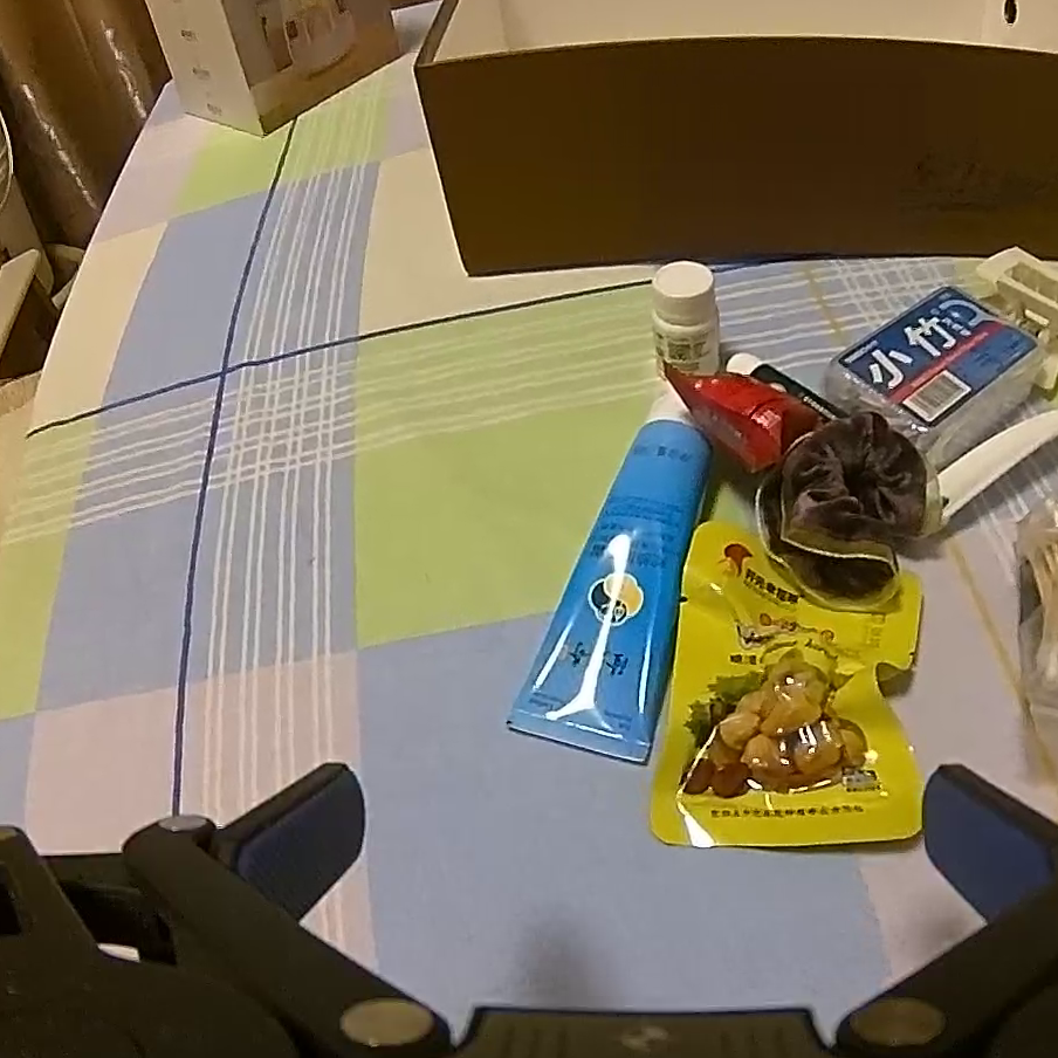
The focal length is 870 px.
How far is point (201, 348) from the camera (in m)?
0.40
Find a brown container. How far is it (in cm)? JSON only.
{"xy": [710, 82], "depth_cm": 32.1}
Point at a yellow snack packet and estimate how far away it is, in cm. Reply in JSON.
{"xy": [782, 737], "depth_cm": 25.0}
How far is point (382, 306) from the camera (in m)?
0.41
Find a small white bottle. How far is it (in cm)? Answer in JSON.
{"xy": [685, 315], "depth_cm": 33.2}
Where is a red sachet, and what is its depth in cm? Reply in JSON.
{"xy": [743, 416], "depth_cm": 27.7}
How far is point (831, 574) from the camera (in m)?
0.29
